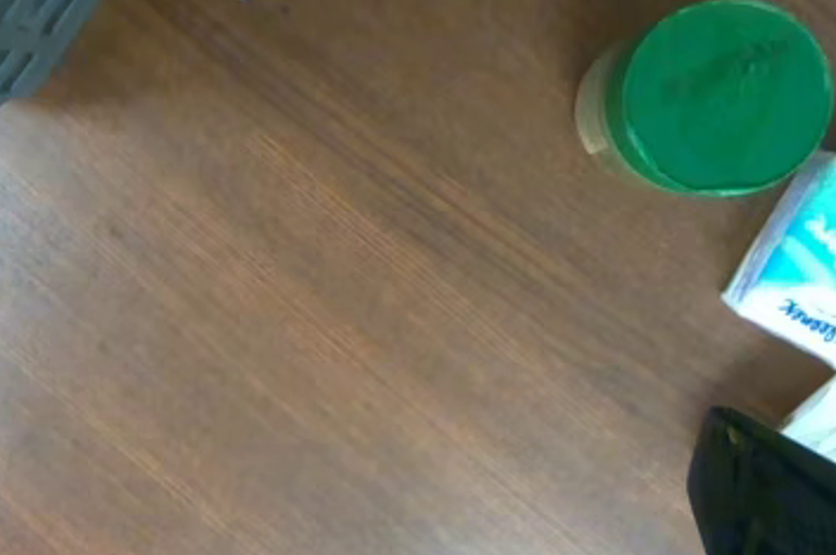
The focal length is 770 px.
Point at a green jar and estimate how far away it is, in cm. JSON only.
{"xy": [704, 103], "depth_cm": 25.3}
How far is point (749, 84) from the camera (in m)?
0.251
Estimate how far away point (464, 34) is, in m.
0.347
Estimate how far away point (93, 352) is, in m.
0.377
